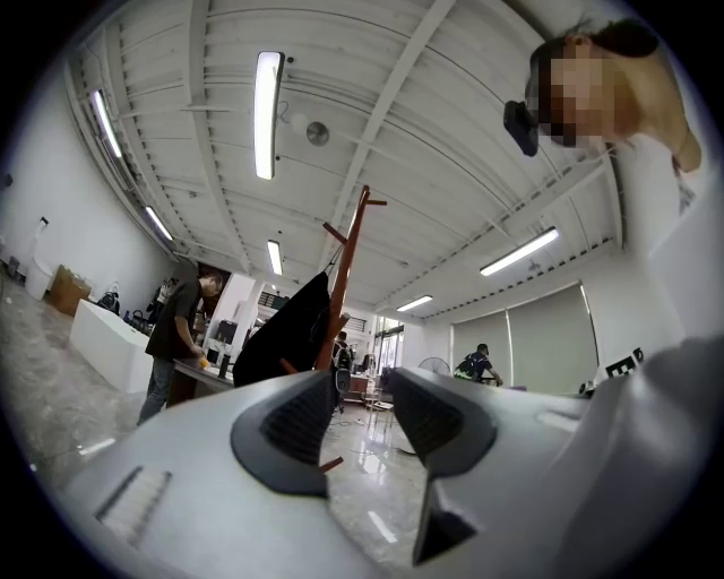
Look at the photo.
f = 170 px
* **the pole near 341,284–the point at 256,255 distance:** 13 feet
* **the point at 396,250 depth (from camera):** 9 feet
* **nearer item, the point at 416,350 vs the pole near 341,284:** The pole near 341,284
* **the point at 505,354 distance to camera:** 11 feet
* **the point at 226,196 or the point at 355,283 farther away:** The point at 355,283
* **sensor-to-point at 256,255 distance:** 11 feet
